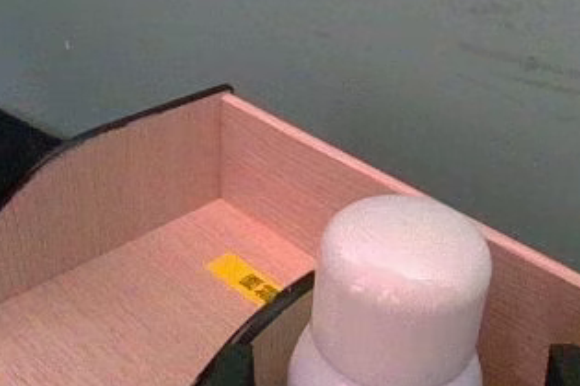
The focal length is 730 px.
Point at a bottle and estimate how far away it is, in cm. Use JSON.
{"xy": [385, 375], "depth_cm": 14.1}
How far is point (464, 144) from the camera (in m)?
0.346
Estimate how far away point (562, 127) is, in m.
0.315
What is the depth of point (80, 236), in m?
0.282
